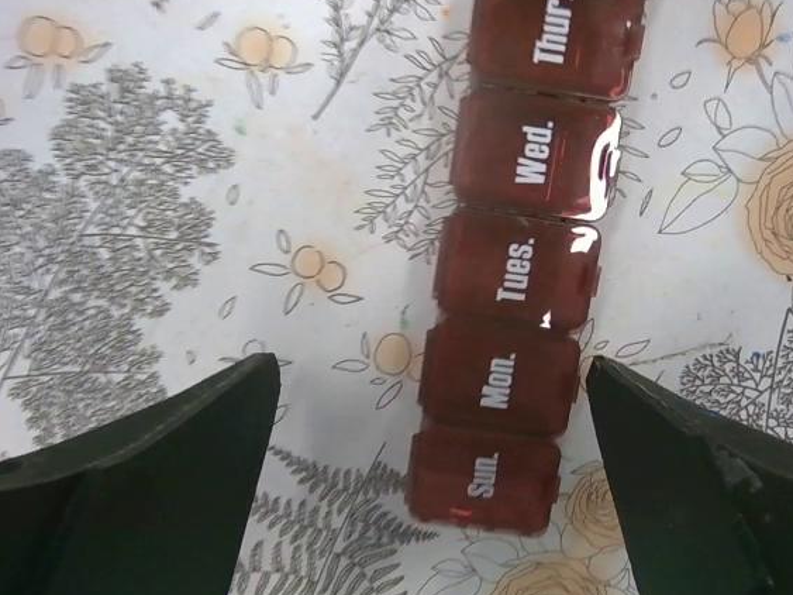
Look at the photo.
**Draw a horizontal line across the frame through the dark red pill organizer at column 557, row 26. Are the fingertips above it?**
No.

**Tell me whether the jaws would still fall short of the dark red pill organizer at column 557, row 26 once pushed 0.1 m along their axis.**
No.

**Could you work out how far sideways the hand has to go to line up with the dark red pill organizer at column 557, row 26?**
2.8 cm to the right.

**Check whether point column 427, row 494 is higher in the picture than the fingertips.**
No.

